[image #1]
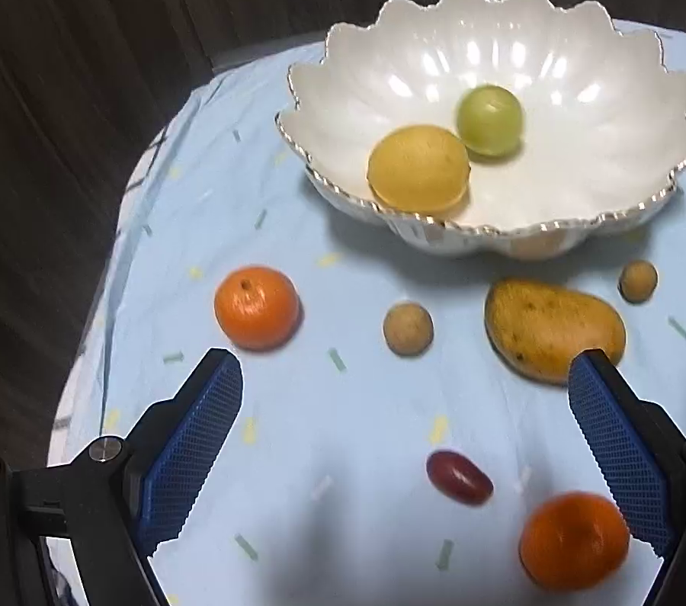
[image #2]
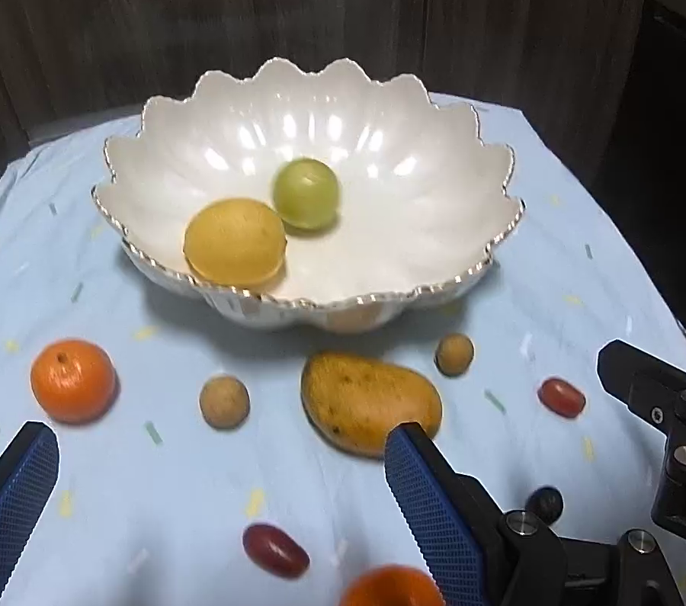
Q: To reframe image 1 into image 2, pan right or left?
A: right
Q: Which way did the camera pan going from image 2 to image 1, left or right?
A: left
